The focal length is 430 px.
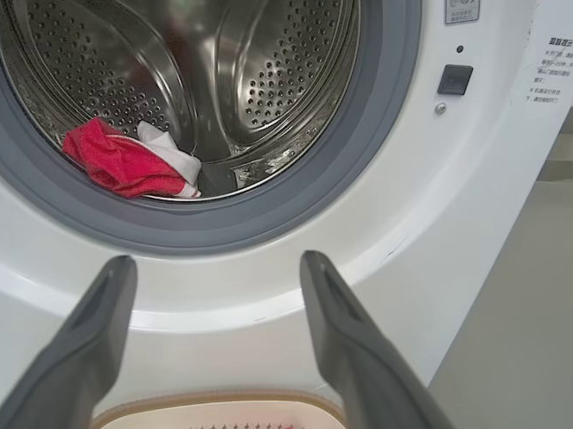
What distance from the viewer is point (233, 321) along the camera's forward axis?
39.4 cm

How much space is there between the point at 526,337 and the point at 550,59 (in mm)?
569

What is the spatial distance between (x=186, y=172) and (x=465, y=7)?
0.265 meters

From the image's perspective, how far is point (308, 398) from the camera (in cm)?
43.9

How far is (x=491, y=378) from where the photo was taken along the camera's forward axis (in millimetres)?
659

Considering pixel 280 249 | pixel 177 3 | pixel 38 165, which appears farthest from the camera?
pixel 177 3

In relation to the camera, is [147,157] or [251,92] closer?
[147,157]

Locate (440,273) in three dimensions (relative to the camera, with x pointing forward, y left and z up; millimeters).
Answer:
(405, -138, -53)

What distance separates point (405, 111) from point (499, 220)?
0.135 metres

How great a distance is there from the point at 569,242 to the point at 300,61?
796 mm

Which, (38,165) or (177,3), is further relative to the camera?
(177,3)

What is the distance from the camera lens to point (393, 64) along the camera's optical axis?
30.0 cm

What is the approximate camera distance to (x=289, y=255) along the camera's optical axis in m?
0.382

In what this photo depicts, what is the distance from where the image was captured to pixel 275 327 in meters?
0.405

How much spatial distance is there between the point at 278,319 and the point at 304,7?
373 mm

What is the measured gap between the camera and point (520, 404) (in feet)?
2.063

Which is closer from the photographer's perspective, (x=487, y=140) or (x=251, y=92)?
(x=487, y=140)

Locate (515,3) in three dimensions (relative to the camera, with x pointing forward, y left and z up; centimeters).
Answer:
(28.6, -15.1, 14.0)

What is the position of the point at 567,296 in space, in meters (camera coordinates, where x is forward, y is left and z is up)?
(0.843, -0.515, -0.151)

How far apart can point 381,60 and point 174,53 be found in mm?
345

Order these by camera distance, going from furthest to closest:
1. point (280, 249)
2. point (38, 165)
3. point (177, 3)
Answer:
point (177, 3)
point (280, 249)
point (38, 165)

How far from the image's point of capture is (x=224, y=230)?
354mm

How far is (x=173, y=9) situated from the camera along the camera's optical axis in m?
0.504
